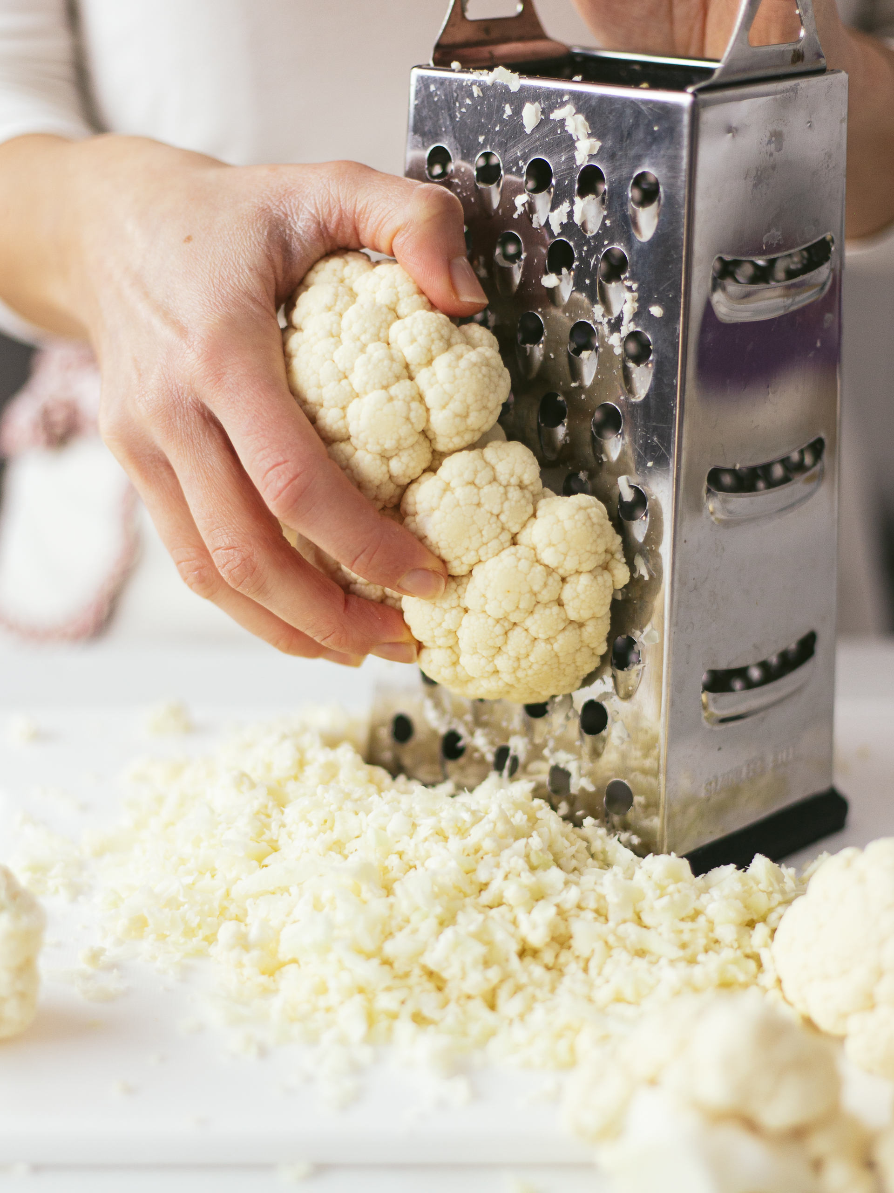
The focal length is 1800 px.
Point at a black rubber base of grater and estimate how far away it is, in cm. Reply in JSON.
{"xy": [775, 833], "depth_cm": 44.0}
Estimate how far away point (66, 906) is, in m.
0.423
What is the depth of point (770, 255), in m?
0.395
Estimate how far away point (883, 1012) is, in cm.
35.8
